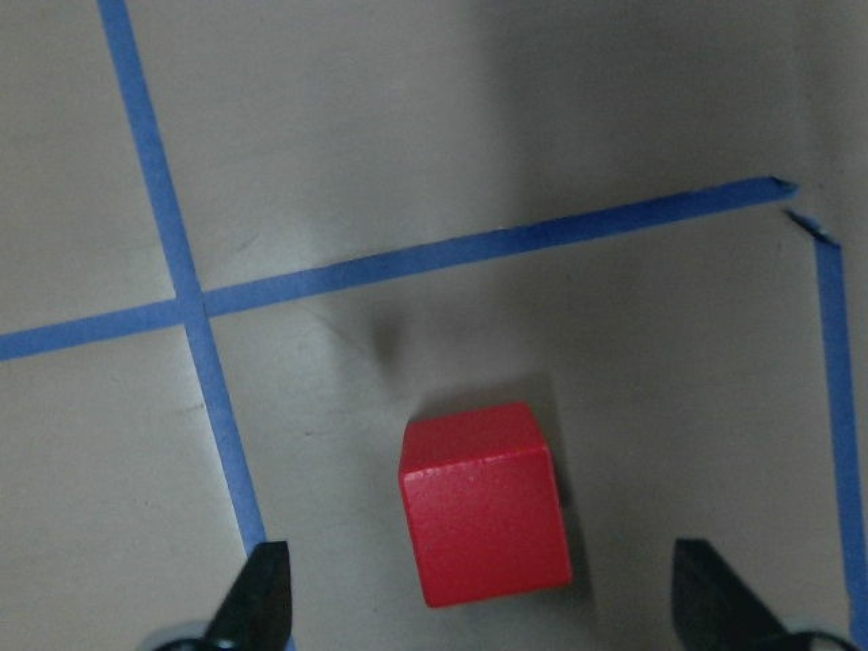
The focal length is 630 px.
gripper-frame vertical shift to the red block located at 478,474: 8 millimetres up
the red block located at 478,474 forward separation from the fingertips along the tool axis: 37 millimetres
